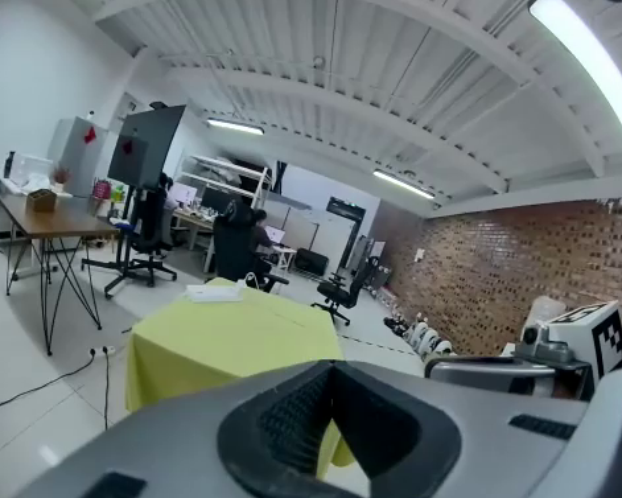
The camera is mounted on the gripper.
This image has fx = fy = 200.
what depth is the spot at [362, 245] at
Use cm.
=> Its depth is about 608.6 cm.
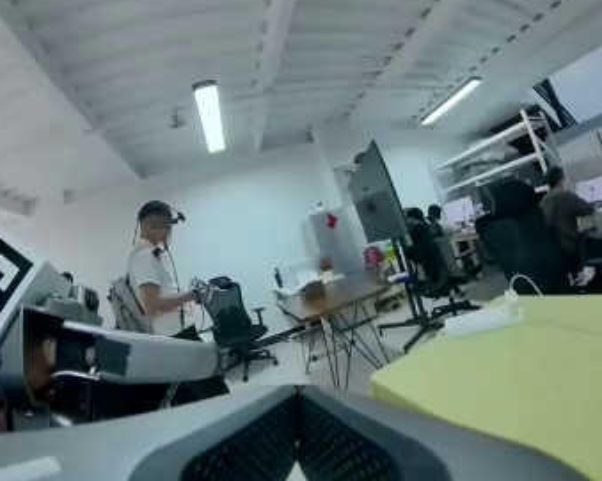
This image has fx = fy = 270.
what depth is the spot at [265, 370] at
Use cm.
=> Its depth is about 265.4 cm.
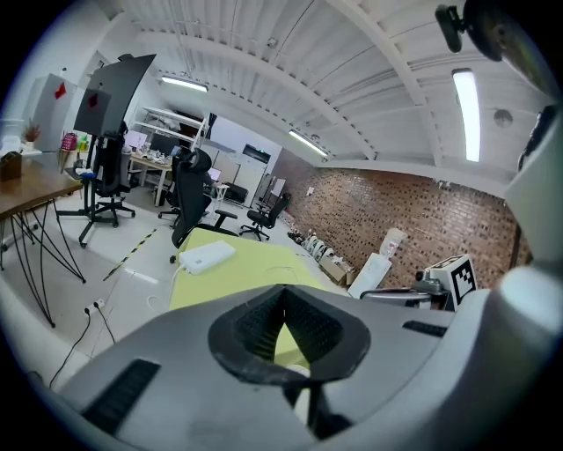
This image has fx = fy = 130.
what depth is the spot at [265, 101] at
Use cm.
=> Its depth is about 248.3 cm.
